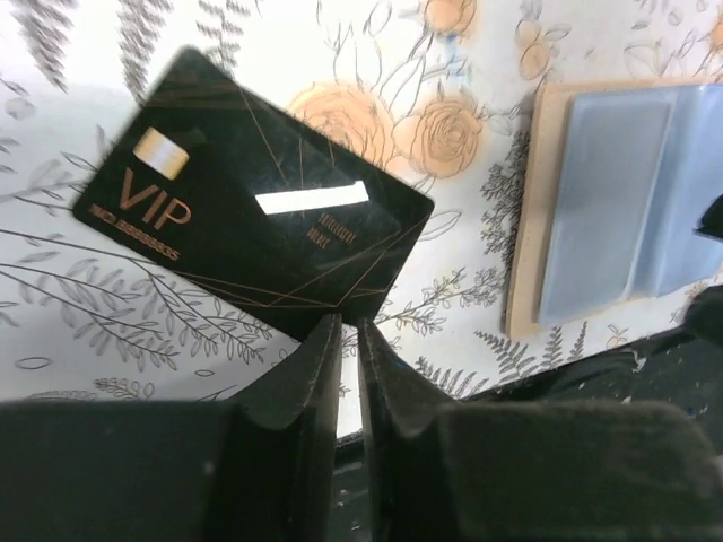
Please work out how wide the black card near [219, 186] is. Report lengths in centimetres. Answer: around 5.8 cm
